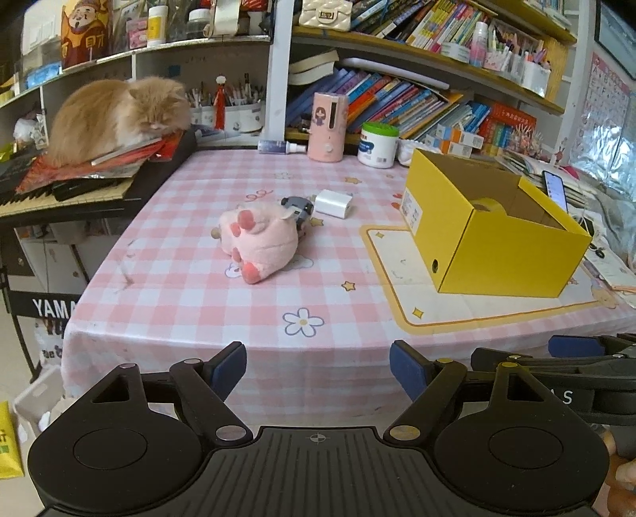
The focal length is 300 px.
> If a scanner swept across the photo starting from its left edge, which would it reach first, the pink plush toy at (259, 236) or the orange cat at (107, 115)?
the orange cat
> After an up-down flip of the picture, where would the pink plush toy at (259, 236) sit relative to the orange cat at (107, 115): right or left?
right
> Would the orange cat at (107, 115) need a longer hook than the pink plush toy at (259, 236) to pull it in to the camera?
yes
